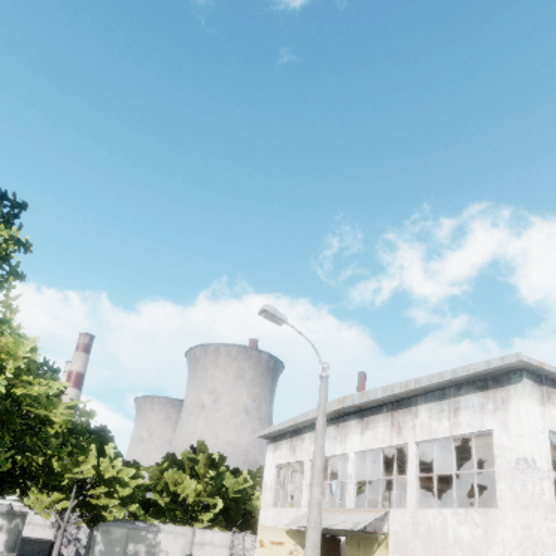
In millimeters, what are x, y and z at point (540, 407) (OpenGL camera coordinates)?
(8570, -4397, -15612)

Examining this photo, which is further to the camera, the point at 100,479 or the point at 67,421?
the point at 100,479

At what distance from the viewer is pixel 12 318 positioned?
31.4 ft

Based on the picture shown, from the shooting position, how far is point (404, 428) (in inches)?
774

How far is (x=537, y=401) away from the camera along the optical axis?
15.7m

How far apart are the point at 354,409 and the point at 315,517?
11033 millimetres

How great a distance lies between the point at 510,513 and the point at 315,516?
652cm

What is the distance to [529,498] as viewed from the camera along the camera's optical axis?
13.9m

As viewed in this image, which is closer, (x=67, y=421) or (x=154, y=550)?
(x=67, y=421)

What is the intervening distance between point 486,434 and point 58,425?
15382mm

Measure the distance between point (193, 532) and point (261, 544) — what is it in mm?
9488

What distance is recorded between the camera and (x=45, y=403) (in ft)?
41.5

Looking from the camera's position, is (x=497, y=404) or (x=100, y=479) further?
(x=100, y=479)

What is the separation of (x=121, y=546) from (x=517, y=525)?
20515 mm

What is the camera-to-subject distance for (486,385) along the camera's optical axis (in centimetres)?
1693

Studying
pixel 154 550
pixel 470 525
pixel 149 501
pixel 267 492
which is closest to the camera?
pixel 470 525

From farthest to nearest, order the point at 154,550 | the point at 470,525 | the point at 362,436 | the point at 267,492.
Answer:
the point at 267,492
the point at 154,550
the point at 362,436
the point at 470,525

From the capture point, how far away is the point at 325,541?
2891cm

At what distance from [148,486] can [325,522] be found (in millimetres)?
17675

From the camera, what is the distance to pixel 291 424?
27004 mm

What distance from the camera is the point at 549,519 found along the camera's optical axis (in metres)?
13.8

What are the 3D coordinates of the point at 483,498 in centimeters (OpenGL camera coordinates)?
(1489, -1622, -3321)

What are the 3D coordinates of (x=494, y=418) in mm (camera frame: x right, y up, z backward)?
(7357, -4928, -16129)
